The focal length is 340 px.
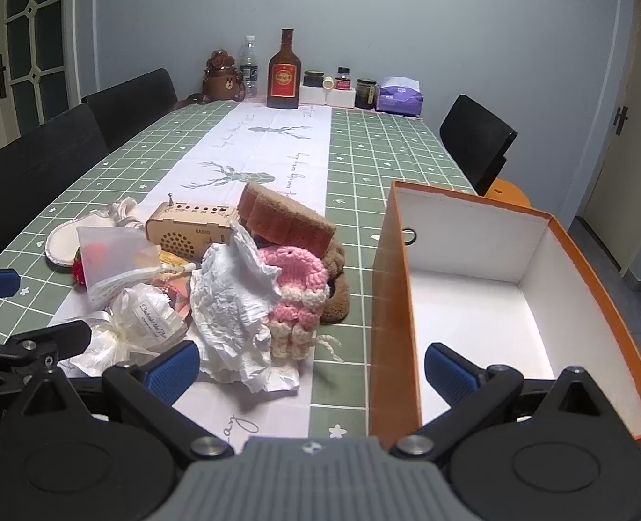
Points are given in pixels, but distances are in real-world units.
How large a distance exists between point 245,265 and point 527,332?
331 mm

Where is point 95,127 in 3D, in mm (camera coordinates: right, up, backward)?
(-507, 302, -631)

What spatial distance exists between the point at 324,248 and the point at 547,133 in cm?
134.1

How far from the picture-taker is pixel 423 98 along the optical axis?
3.659 ft

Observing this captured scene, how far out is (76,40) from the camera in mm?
940

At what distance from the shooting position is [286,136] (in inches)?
31.01

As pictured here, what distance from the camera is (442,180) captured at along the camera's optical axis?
66.8 cm

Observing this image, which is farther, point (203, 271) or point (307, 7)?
point (307, 7)

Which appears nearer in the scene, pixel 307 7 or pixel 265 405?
pixel 265 405

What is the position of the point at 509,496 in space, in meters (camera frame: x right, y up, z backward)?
(0.029, -0.036, -0.039)

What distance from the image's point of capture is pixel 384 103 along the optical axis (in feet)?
3.459

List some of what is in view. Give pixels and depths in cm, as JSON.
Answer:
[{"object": "empty orange box", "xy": [595, 287], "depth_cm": 26.8}]

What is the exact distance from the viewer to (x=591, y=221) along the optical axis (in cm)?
217.5

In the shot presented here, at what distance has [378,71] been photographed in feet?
3.502

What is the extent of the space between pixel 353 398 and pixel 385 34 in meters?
1.132

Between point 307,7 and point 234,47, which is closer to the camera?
point 307,7

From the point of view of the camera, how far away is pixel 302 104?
105.4cm

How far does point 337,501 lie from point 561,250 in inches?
15.99
